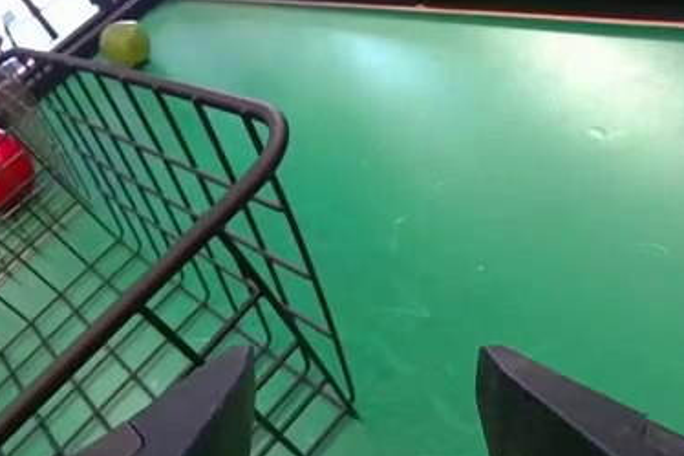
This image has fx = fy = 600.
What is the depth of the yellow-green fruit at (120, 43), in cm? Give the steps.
Actual size ~ 4.8 cm
Edge pixels: (99, 43), (149, 43)
Size in the image = 149 - 99 = 50 px
Depth = focal length * actual size / size in the image = 600 * 4.8 / 50 = 57.6 cm
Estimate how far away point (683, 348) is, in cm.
19.8
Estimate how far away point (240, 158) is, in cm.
40.1
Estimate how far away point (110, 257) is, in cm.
39.1
